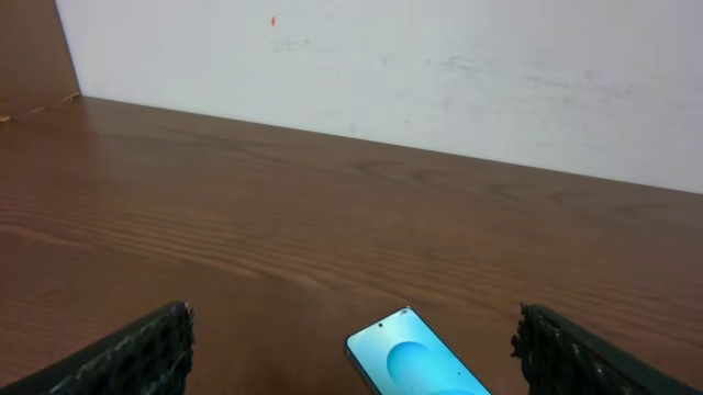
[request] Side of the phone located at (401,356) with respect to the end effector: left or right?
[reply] right
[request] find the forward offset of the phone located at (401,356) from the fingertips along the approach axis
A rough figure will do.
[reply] 0.11 meters
